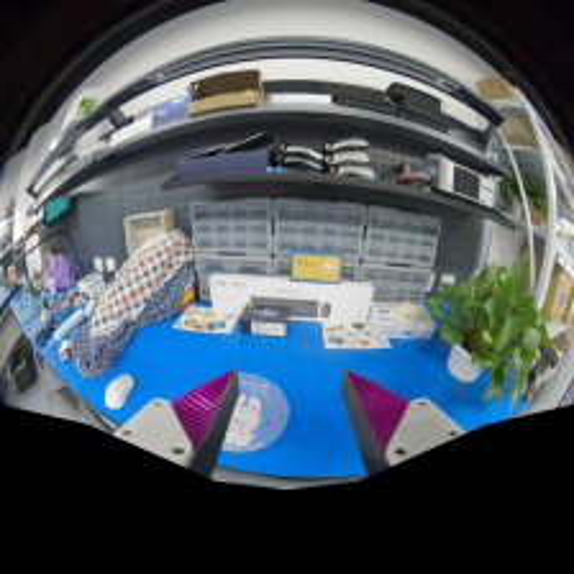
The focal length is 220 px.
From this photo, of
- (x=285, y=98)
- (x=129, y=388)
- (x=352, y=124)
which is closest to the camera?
(x=129, y=388)

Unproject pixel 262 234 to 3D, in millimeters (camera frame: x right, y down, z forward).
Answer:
(-80, -166, 703)

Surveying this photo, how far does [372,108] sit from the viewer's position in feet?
1.81

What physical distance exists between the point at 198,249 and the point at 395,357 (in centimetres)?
73.1

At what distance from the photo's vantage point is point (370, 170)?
0.53m

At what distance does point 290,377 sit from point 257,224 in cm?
46.6

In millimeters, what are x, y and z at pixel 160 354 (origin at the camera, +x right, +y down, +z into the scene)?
(-365, 197, 546)

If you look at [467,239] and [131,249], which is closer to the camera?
[467,239]

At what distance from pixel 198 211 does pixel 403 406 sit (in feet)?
2.50

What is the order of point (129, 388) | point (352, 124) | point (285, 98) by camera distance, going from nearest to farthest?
point (129, 388)
point (285, 98)
point (352, 124)

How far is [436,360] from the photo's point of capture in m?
0.54

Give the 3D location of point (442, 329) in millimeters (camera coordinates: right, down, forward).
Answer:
(382, 106, 449)

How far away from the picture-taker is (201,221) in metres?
0.70

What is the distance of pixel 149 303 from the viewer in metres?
0.66

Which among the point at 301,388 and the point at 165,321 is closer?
the point at 301,388

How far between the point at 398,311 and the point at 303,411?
42.0cm

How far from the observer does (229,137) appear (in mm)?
701

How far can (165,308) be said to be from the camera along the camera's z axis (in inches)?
27.11

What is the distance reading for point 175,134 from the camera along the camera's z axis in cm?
64.8

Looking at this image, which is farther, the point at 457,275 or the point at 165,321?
the point at 457,275

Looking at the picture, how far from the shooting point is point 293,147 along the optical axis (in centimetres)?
54.6

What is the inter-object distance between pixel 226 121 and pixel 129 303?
699 mm

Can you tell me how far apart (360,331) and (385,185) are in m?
0.44
